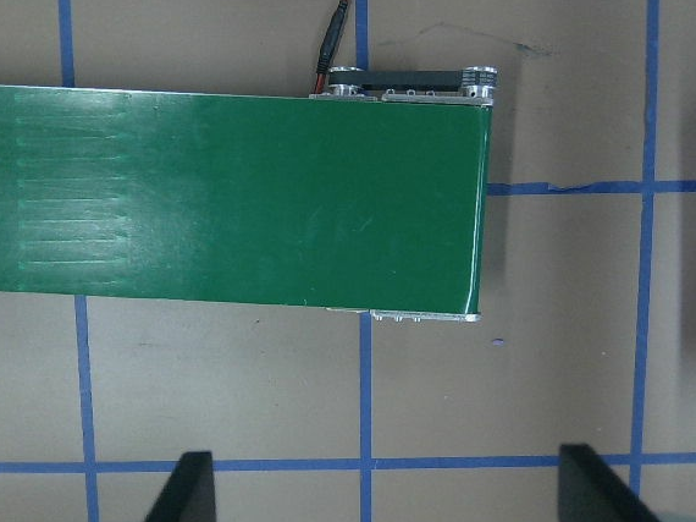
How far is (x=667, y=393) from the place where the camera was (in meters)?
0.49

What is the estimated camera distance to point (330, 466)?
0.50 meters

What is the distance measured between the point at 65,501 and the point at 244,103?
0.39 meters

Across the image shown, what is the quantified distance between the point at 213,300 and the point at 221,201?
72 mm

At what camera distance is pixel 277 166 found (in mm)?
399

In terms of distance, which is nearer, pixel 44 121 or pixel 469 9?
pixel 44 121

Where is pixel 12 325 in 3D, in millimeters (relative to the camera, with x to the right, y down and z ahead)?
(-289, 56, 484)

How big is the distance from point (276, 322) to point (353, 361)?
0.07 meters

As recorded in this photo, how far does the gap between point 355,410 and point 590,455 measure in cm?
37.1

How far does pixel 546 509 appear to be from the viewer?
508mm

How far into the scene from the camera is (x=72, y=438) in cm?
49.8

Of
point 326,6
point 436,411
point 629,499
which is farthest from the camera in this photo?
point 436,411

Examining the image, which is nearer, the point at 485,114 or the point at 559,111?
the point at 485,114

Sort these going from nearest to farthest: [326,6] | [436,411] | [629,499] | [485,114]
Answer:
[629,499] < [485,114] < [326,6] < [436,411]

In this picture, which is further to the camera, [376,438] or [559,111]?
[376,438]

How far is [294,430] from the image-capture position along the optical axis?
0.50 meters

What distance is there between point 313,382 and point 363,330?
0.06 metres

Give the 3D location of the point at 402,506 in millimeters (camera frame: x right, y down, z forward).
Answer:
(48, 218, 507)

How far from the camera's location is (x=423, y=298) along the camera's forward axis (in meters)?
0.41

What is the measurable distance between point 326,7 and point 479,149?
0.17 metres

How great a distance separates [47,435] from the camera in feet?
1.63

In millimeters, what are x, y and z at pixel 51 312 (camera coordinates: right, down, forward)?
(-254, 44, 483)

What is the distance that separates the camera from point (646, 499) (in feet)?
1.67
